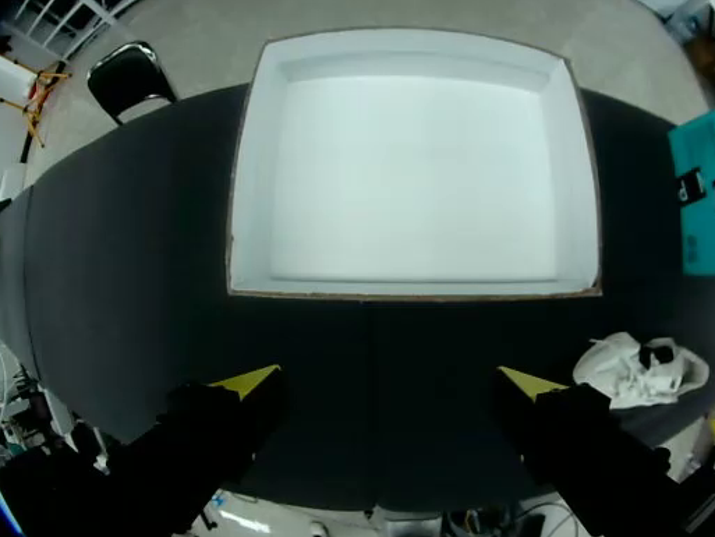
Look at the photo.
Q: is the white shoebox seen at (417,163) closer than 20 cm to the camera
A: No.
Q: Compared with the spot at (262,375), is the spot at (438,447) farther from the camera?
A: Yes.
Q: Say the depth of the spot at (275,265). Report lengths in centimetres. Round it.
A: 36 cm.
Q: how far away is the spot at (177,308) from the camera in this shot
Report lengths in centimetres. Round it.
A: 39 cm.
Q: From where this photo was taken, how far away is the spot at (226,176), in centimetres? Round it.
A: 37 cm.
Q: Guess how far the spot at (388,91) is from the lens. Report lengths in centimetres. Round it.
A: 34 cm.
Q: Depth reading at the spot at (372,248), in centimetres? Round it.
A: 35 cm.
